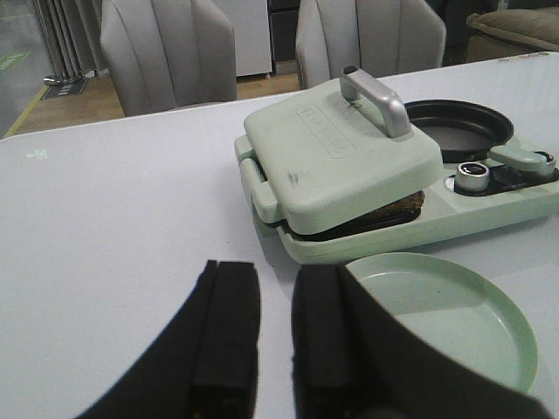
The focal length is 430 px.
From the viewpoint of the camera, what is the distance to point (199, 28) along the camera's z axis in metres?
1.627

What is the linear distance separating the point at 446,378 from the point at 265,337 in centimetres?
34.1

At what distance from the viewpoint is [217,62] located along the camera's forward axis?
167.0 centimetres

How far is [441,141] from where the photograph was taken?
0.579 metres

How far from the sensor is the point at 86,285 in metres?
0.475

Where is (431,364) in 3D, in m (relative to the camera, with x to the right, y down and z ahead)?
(0.025, 0.029, 0.073)

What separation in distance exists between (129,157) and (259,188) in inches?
14.40

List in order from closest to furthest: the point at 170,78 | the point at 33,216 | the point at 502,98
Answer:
the point at 33,216 < the point at 502,98 < the point at 170,78

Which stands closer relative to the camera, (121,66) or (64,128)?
(64,128)

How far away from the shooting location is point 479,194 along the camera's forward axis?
458 millimetres

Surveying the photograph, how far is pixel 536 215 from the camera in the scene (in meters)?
0.469

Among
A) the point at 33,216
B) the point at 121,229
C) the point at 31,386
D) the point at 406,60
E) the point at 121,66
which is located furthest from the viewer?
the point at 121,66

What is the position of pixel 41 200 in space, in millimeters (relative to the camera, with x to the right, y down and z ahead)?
(-351, 15, 634)

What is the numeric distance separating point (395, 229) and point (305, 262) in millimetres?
95

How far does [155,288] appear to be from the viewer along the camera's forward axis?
0.462 m

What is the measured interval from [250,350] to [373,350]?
0.022m

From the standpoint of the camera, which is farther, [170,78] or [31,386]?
[170,78]

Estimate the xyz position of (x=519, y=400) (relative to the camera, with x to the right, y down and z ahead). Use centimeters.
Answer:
(3.5, 3.1, 6.3)

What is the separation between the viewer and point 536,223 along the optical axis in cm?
50.5

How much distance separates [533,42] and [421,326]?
1.525 meters

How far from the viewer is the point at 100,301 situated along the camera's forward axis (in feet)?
1.481

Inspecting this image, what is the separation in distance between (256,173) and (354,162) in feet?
0.411

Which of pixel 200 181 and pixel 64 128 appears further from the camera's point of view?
pixel 64 128
